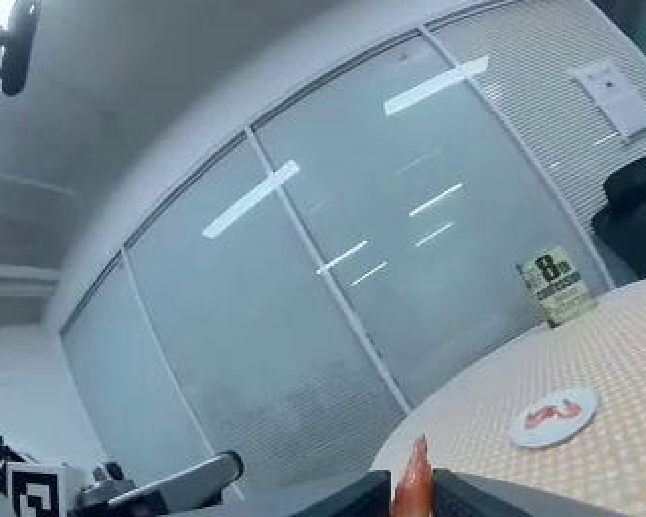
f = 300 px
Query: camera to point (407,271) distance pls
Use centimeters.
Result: approximately 125.1 cm
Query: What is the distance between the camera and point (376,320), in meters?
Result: approximately 1.260 m
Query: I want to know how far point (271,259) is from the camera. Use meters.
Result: approximately 1.492 m
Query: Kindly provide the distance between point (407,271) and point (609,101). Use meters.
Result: approximately 1.386 m
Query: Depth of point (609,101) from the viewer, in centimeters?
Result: approximately 103.5 cm
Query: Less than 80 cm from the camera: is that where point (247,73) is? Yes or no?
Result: no
